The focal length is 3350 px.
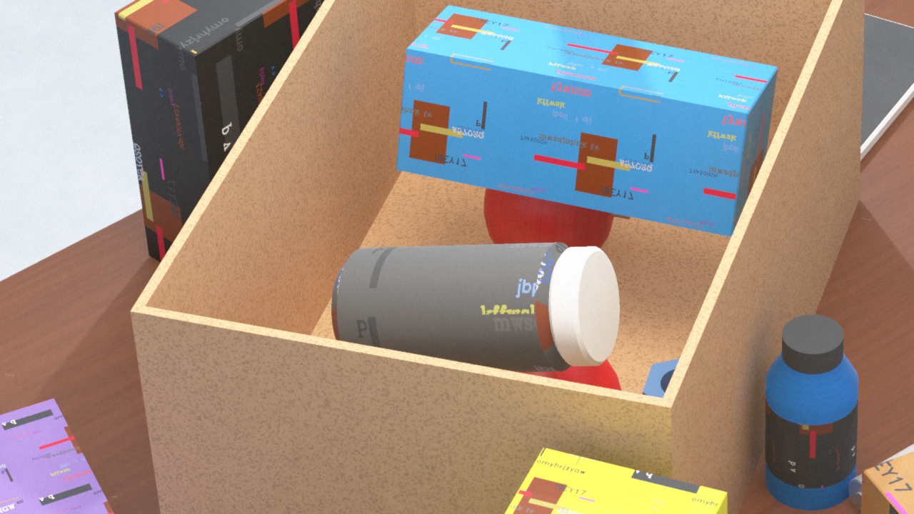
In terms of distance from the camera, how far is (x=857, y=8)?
176.1cm

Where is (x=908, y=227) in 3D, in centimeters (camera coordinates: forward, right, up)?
(184.1, 24.9, 1.6)

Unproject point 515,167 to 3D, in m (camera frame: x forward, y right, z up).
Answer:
(1.718, 0.030, 0.046)

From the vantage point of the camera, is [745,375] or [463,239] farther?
[463,239]

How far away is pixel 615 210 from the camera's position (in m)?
1.71

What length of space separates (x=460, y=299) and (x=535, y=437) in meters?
0.10

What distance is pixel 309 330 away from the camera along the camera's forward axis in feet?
5.87

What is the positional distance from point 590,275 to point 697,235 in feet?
0.85

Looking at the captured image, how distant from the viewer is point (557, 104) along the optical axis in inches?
66.84

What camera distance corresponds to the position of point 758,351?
165.3cm

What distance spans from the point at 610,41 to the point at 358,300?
22.5 centimetres

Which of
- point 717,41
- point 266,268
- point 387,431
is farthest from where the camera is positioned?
point 717,41

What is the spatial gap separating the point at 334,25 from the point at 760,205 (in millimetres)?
274

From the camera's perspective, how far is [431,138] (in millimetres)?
1726

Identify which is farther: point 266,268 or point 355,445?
point 266,268

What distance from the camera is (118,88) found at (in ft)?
9.96

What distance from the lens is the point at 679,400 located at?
4.902 ft
